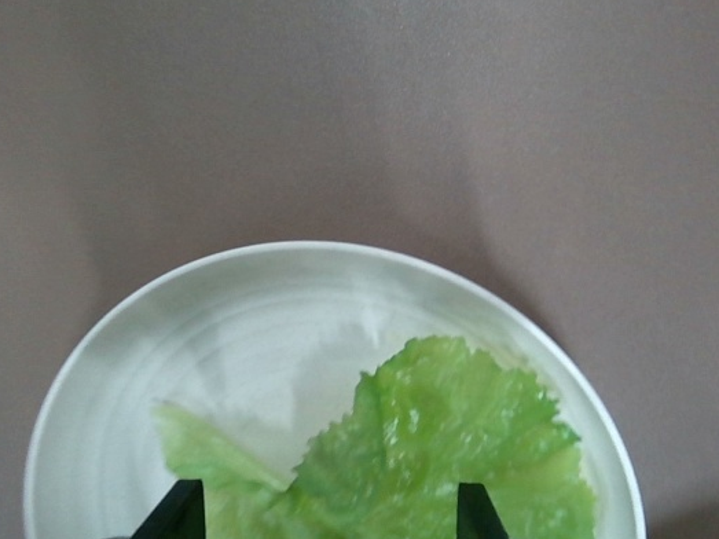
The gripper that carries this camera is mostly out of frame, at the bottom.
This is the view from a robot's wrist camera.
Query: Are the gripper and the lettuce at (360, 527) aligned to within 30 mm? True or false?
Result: True.
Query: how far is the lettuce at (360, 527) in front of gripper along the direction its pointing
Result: 2.3 cm in the pointing direction.
